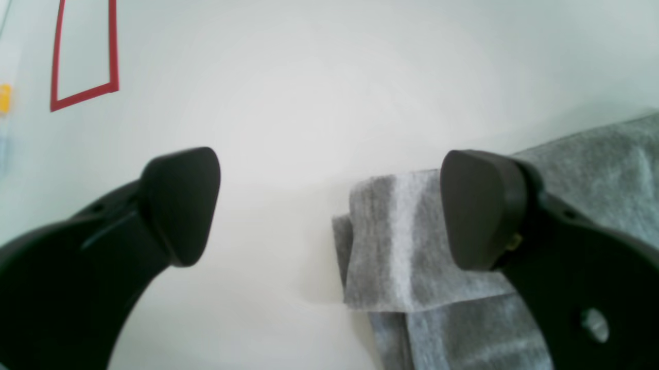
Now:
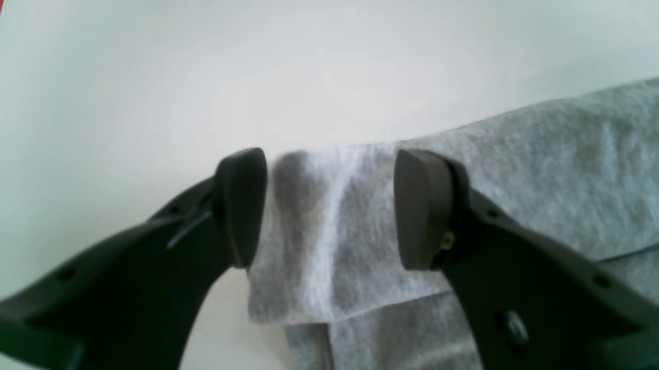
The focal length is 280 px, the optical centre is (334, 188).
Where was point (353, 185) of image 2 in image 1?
[424, 202]
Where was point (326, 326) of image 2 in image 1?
[404, 316]
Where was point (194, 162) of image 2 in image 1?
[294, 181]
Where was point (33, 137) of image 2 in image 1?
hidden
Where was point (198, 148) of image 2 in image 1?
[298, 170]
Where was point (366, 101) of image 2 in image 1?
[435, 133]
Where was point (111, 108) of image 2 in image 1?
[233, 140]
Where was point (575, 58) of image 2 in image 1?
[625, 93]
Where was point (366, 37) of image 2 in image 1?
[435, 82]
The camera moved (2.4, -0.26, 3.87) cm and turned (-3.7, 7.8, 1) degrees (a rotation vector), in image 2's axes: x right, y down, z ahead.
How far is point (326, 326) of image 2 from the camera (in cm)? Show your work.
Match in image 1: (404, 316)
Lens distortion: small
With the camera's turn undone = (404, 316) rotated by (3.7, -7.8, -1) degrees = (365, 291)
Disparity in x = 365 − 326 = 39 px
Pixels from centre = 365 − 334 = 31 px
Depth = (focal length × move right − pixels from centre × move ahead) / disparity = (280 × 2.4 − 31 × 3.87) / 39 = (672 − 119.97) / 39 = 552.03 / 39 = 14.2 cm
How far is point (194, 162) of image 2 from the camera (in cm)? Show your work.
Match in image 1: (294, 181)
Lens distortion: small
With the camera's turn undone = (294, 181) rotated by (3.7, -7.8, -1) degrees = (254, 163)
Disparity in x = 254 − 194 = 60 px
Pixels from centre = 254 − 334 = -80 px
Depth = (focal length × move right − pixels from centre × move ahead) / disparity = (280 × 2.4 − (-80) × 3.87) / 60 = (672 − (-309.6)) / 60 = 981.6 / 60 = 16.4 cm
